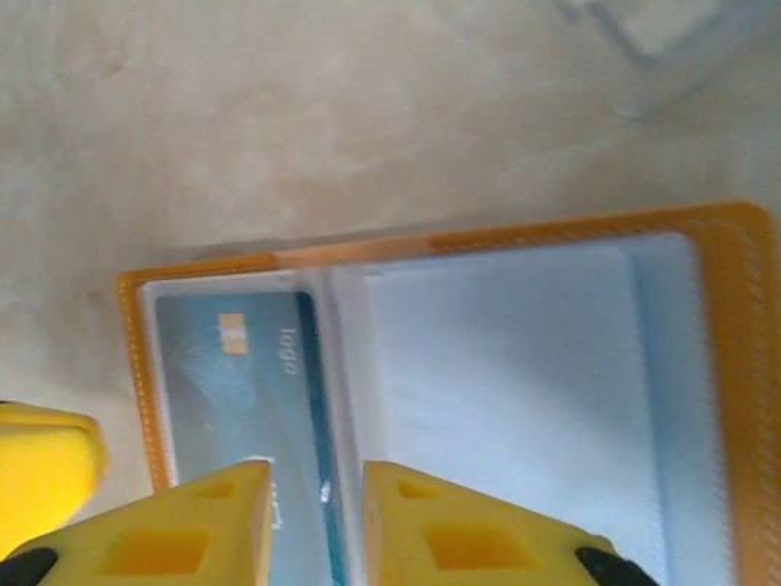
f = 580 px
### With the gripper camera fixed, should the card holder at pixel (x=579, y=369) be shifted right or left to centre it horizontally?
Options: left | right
left

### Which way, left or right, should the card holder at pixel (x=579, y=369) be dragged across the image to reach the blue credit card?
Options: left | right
left

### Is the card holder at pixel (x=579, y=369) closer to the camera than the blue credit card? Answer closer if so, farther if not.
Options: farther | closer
closer

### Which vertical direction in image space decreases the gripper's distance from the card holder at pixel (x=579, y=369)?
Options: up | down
up

